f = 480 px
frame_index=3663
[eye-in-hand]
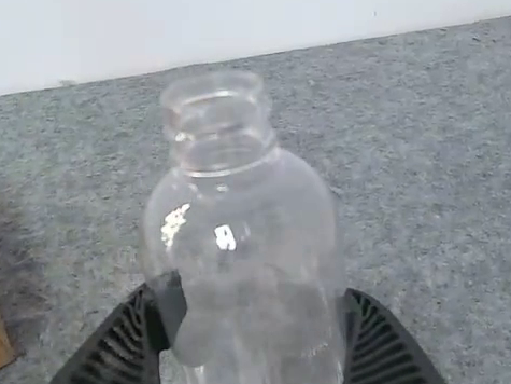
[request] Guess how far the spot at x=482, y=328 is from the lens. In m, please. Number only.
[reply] 0.29
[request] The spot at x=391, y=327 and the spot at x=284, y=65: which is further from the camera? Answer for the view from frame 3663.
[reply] spot at x=284, y=65
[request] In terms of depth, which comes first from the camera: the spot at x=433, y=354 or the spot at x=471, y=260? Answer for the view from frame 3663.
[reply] spot at x=433, y=354
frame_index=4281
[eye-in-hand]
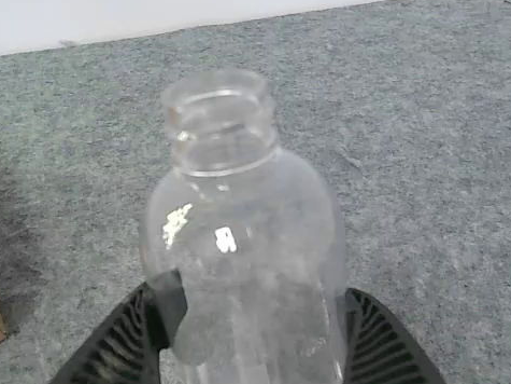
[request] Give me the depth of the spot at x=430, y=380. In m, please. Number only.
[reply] 0.09
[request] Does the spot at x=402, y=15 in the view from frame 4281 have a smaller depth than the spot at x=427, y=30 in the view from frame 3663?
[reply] yes
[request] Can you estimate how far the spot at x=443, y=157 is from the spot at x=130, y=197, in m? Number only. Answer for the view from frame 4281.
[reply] 0.22
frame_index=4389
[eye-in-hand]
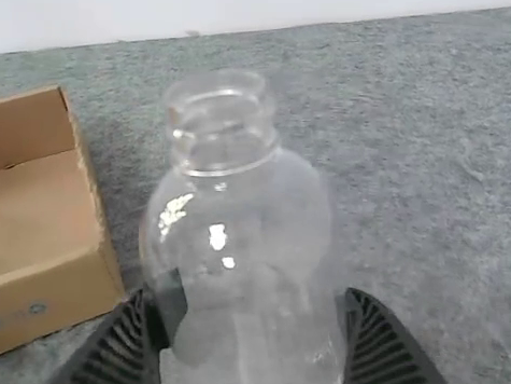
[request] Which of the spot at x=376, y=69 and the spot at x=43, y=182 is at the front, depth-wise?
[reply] spot at x=43, y=182
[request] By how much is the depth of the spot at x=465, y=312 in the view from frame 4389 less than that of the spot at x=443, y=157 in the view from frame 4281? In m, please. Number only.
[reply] 0.09
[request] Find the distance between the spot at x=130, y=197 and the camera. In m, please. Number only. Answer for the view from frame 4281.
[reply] 0.33
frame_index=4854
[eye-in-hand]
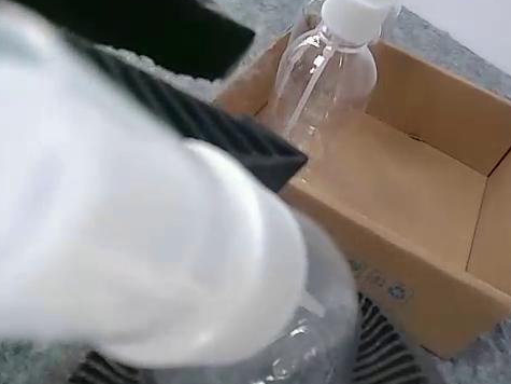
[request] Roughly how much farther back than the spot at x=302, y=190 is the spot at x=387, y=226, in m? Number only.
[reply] 0.07
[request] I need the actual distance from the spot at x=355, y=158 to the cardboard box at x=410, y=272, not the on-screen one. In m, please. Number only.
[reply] 0.12
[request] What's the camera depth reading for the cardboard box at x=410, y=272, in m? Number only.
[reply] 0.20
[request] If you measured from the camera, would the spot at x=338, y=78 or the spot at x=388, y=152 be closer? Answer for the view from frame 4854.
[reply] spot at x=338, y=78
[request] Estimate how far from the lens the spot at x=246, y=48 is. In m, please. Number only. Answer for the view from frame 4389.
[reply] 0.46
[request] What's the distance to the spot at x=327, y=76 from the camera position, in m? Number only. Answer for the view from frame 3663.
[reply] 0.50
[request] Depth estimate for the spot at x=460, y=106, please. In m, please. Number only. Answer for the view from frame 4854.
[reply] 0.30
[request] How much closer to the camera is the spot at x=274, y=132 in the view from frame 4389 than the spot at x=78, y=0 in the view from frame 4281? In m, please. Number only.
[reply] 0.08
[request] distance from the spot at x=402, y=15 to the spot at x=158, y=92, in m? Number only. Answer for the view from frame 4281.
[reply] 0.26
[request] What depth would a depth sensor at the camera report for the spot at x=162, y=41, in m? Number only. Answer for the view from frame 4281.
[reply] 0.47
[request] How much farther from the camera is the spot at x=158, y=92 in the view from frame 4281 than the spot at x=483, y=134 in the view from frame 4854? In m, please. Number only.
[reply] 0.10
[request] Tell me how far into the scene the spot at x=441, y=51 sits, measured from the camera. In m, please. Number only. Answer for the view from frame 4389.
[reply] 0.43
